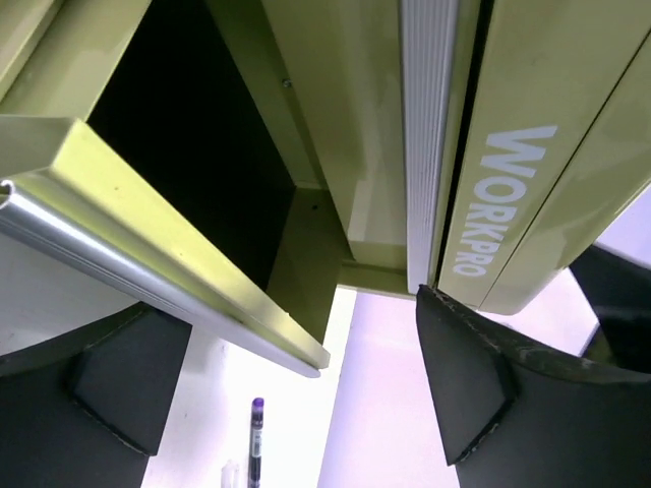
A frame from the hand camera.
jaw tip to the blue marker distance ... 26.2 centimetres.
